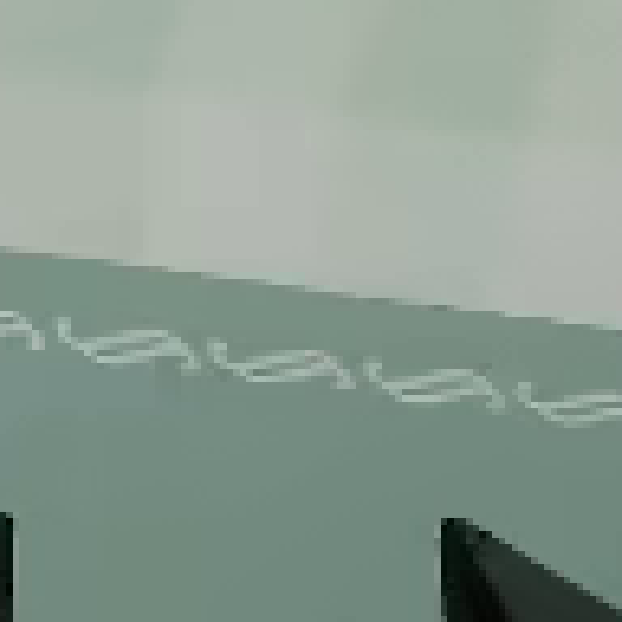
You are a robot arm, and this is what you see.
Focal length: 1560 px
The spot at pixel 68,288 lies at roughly 0.339 metres from the camera.
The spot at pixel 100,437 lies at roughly 0.349 metres from the camera.
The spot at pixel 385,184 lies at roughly 0.336 metres from the camera.
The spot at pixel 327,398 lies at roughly 0.350 metres from the camera.
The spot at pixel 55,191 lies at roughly 0.333 metres from the camera.
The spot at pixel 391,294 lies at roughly 0.343 metres from the camera.
